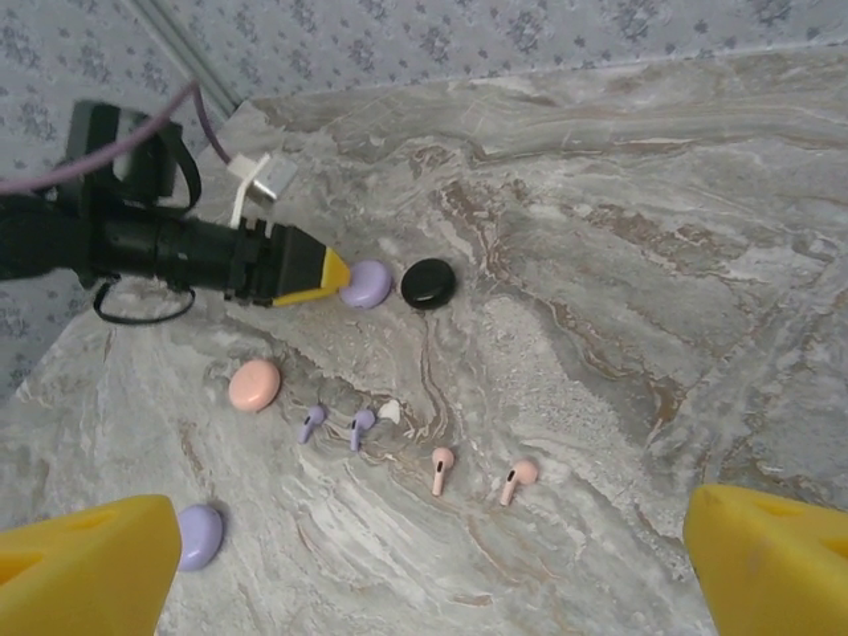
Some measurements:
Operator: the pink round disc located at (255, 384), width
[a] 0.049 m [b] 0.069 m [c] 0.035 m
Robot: a
